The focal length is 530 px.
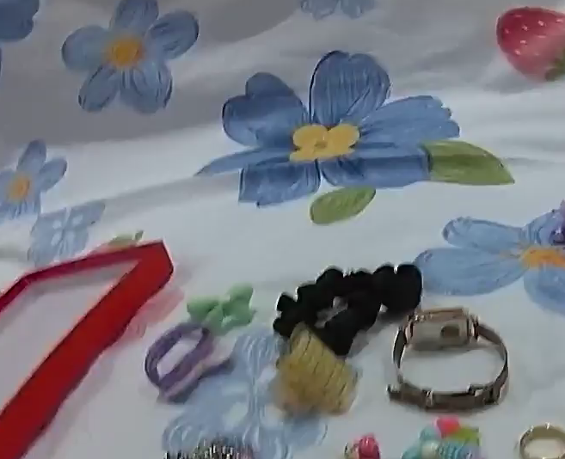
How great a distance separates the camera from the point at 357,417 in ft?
0.783

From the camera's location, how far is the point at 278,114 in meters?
0.639

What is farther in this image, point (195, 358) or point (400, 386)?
point (195, 358)

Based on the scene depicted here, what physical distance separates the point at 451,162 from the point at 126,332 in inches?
12.87

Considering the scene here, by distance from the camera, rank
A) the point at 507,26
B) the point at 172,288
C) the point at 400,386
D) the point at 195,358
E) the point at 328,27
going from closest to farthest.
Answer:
the point at 400,386 < the point at 195,358 < the point at 172,288 < the point at 507,26 < the point at 328,27

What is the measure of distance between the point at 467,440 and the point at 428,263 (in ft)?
0.489

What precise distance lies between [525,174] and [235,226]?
0.271 m

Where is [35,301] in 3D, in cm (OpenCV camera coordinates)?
(-25.7, 5.5, 50.6)

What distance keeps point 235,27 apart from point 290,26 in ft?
0.222

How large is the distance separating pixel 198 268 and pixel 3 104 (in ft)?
1.617

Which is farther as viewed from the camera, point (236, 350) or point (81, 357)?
point (81, 357)

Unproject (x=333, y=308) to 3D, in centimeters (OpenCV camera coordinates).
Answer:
(3.0, 4.7, 31.5)

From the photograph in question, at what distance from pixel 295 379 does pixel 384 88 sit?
1.484 ft

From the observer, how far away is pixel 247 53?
0.644 meters

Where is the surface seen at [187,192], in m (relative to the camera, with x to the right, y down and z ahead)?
(-0.101, -0.042, 0.561)

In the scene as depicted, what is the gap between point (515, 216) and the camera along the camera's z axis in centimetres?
39.5

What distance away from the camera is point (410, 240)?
0.385 meters

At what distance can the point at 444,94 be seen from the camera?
596 mm

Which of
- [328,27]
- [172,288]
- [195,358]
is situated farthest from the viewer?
[328,27]

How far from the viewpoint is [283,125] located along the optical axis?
62.9 centimetres

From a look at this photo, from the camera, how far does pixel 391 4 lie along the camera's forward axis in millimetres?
605

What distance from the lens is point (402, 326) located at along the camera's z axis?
273 millimetres

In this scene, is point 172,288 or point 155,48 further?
point 155,48
